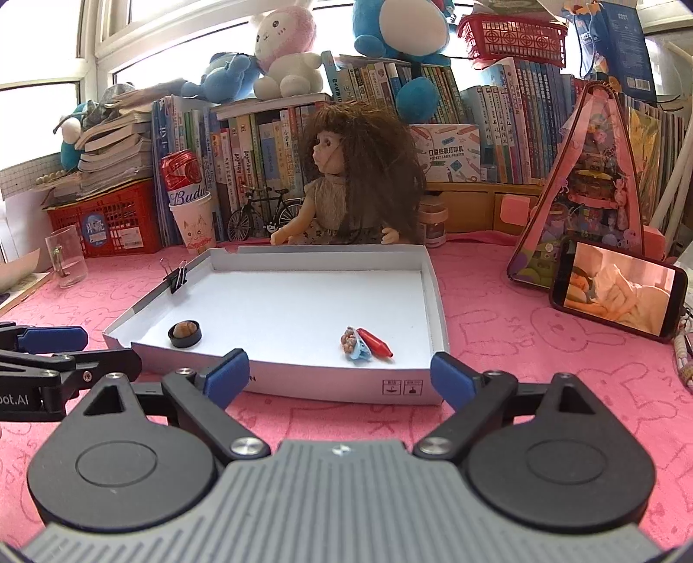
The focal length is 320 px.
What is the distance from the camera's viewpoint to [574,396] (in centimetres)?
6.8

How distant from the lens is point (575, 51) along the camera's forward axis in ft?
1.371

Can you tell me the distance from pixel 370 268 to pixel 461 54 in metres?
0.505

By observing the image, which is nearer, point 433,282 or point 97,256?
point 433,282

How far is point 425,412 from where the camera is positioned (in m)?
0.205

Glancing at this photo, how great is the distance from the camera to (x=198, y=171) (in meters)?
0.494

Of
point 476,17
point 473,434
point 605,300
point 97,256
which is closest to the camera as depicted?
point 473,434

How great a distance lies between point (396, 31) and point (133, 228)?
637 mm

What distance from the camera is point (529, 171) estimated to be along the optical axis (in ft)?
1.608

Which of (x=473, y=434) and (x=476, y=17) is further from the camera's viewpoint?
(x=476, y=17)

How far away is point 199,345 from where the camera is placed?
285 millimetres

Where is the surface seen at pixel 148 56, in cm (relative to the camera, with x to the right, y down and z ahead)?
(-55.0, -62.4, 63.6)

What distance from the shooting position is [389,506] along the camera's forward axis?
0.041 m

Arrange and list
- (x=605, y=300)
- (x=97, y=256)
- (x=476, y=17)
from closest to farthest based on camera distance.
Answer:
(x=605, y=300) → (x=476, y=17) → (x=97, y=256)

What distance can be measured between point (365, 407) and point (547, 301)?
9.83 inches

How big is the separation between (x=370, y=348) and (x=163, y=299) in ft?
0.818

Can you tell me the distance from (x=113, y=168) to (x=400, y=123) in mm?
556

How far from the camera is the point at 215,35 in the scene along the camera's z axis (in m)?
0.605

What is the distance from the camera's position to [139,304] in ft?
0.987

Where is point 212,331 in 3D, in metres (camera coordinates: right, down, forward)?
(-0.131, 0.057, 0.307)

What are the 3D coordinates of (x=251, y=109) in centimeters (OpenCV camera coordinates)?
(-16.2, -29.8, 51.0)

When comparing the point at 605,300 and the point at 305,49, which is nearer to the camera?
the point at 605,300

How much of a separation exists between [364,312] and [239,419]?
0.168m
